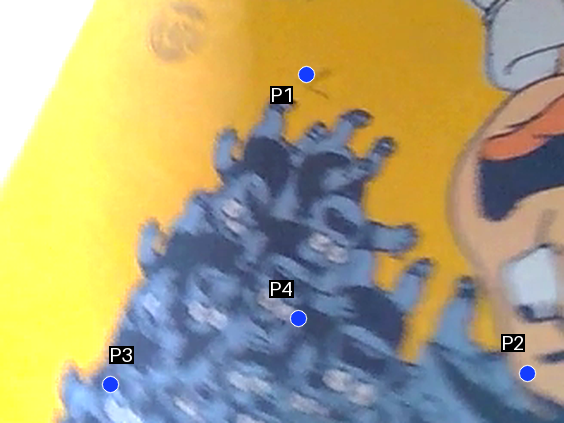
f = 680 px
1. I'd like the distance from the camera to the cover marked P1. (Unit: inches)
3.7 inches.
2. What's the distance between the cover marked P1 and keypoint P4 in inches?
1.3 inches.
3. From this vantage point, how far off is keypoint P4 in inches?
3.3 inches.
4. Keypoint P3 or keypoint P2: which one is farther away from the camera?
Keypoint P3.
